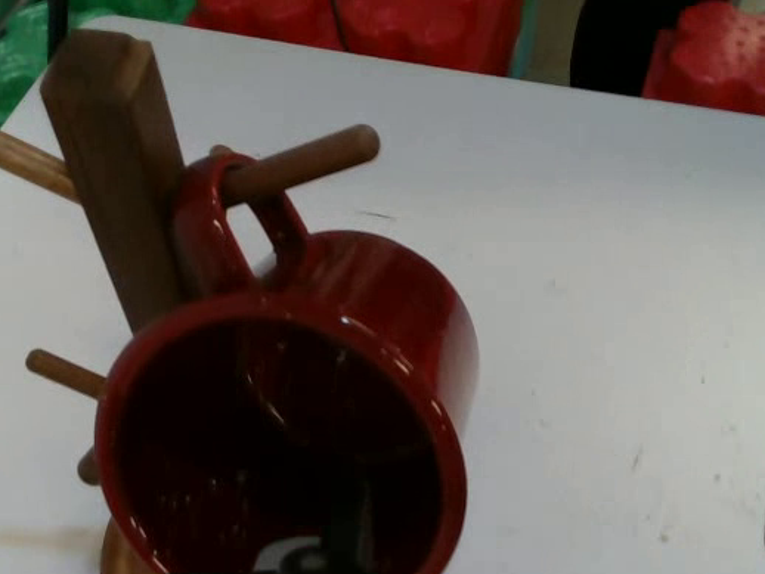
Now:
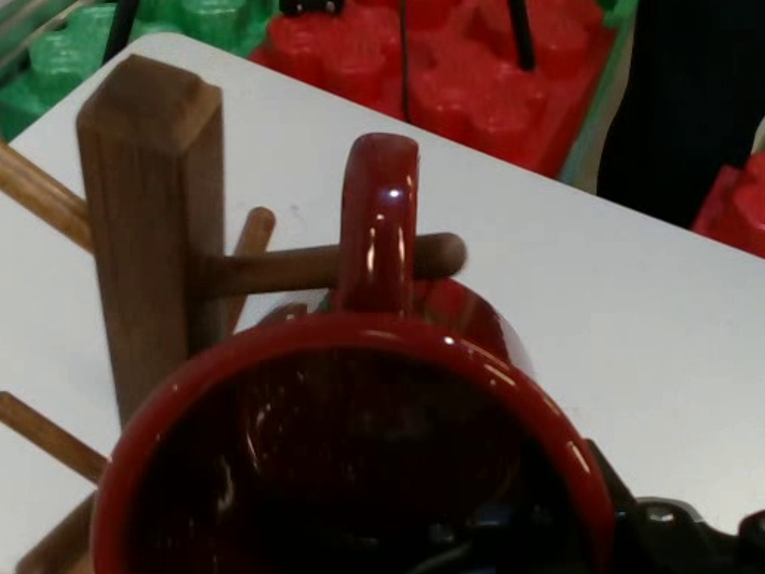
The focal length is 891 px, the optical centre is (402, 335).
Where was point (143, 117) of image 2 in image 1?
[92, 77]
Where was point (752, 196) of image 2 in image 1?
[689, 52]
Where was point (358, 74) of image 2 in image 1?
[291, 16]
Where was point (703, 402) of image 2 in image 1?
[668, 251]
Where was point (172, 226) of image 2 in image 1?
[136, 163]
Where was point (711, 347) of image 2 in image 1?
[667, 200]
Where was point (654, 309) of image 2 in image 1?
[610, 176]
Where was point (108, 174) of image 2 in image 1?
[75, 131]
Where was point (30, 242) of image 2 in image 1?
[23, 238]
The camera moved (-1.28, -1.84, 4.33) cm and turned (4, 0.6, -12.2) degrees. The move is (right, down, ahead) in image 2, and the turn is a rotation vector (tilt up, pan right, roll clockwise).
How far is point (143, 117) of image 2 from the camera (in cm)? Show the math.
Match in image 1: (92, 77)
Lens distortion: small
Corrected for the turn = (92, 77) rotated by (-4, -0.6, 12.2) degrees = (142, 83)
Parallax in y = 83 − 117 = -34 px
Pixels from centre = 83 − 335 = -252 px
Depth = (focal length × move down − pixels from centre × move ahead) / parallax = (891 × (-1.84) − (-252) × 4.33) / (-34) = (-1639.44 − (-1091.16)) / (-34) = -548.28 / (-34) = 16.1 cm
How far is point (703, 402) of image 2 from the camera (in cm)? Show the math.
Match in image 1: (668, 251)
Lens distortion: small
Corrected for the turn = (668, 251) rotated by (-4, -0.6, 12.2) degrees = (663, 370)
Parallax in x = 663 − 703 = -40 px
Pixels from centre = 663 − 402 = 261 px
Depth = (focal length × move right − pixels from centre × move ahead) / parallax = (891 × (-1.28) − 261 × 4.33) / (-40) = (-1140.48 − 1130.13) / (-40) = -2270.61 / (-40) = 56.8 cm
